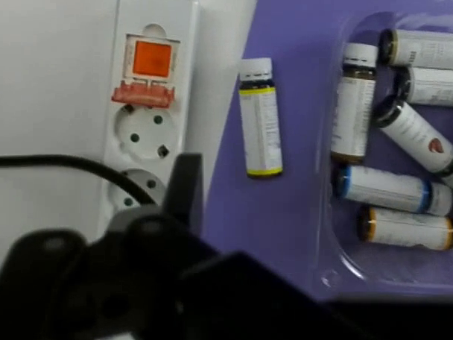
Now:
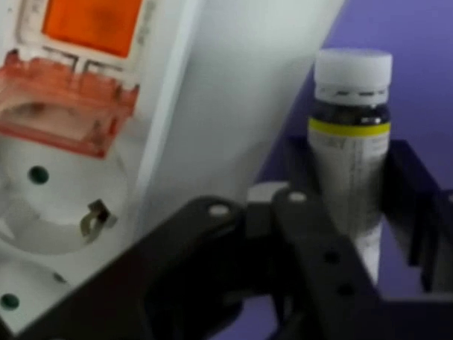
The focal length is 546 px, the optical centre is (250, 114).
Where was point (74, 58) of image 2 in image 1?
[146, 80]
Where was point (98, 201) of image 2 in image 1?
[162, 145]
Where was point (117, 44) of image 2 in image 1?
[163, 72]
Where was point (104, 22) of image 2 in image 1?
[157, 64]
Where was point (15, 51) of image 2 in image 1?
[123, 81]
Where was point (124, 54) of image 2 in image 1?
[166, 75]
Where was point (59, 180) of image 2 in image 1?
[144, 139]
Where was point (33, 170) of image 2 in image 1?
[131, 137]
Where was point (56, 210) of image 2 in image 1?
[144, 152]
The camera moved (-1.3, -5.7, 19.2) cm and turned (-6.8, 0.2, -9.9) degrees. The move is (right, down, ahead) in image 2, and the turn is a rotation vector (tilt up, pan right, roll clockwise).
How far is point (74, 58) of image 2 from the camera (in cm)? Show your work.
Match in image 1: (146, 80)
Lens distortion: small
Without the rotation = (146, 80) rotated by (6.8, -0.2, 9.9) degrees = (155, -4)
Parallax in x = 155 - 74 = 81 px
Pixels from centre = 155 - 250 = -95 px
Depth = (focal length · move right - pixels from centre · move ahead) / parallax = (546 · (-1.3) - (-95) · 19.2) / 81 = (-709.8 - (-1824)) / 81 = 1114.2 / 81 = 13.8 cm
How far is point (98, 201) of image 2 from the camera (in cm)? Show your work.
Match in image 1: (162, 145)
Lens distortion: small
Without the rotation = (162, 145) rotated by (6.8, -0.2, 9.9) degrees = (161, 65)
Parallax in y = 65 - 201 = -136 px
Pixels from centre = 65 - 114 = -49 px
Depth = (focal length · move down - pixels from centre · move ahead) / parallax = (546 · (-5.7) - (-49) · 19.2) / (-136) = (-3112.2 - (-940.8)) / (-136) = -2171.4 / (-136) = 16.0 cm
